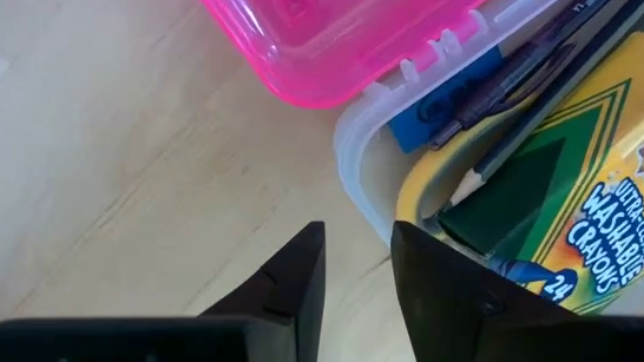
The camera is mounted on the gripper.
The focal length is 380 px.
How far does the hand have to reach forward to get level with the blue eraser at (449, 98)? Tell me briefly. The approach-axis offset between the TCP and the blue eraser at (449, 98) is 36 millimeters.
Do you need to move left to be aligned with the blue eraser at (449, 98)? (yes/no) no
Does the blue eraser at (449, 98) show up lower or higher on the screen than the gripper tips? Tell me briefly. The blue eraser at (449, 98) is higher in the image.
